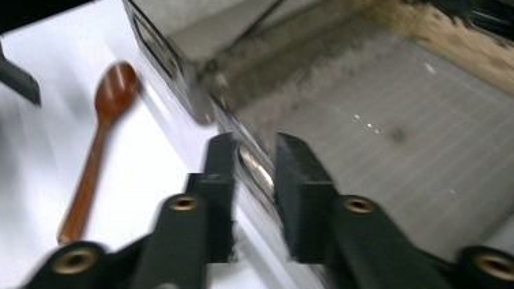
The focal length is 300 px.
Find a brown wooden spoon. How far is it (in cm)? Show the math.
Location: (96, 161)
Opposite edges: (58, 242), (127, 63)
Size in pixels = √((127 − 58)² + (242 − 63)²) = 192 px
Physical size ≈ 17.5 cm
Distance from the camera = focal length × physical size ÷ size in pixels = 300 × 17.5 ÷ 192 = 27.3 cm
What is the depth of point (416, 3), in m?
0.27
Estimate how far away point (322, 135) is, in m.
0.25
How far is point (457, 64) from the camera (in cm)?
28.5
